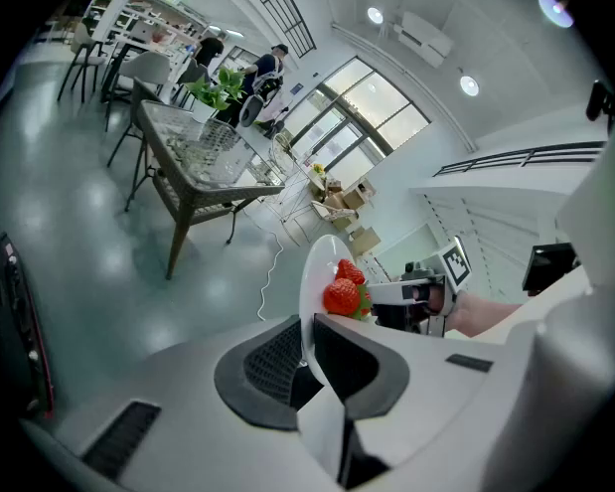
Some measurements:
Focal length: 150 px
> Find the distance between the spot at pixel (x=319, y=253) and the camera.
133 mm.
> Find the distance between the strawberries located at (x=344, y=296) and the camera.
128 mm.
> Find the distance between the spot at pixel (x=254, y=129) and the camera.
3584 mm.
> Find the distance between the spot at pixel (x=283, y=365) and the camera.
81 mm.
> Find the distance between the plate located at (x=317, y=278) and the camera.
125 mm.
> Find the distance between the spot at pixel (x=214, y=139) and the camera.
556 mm.
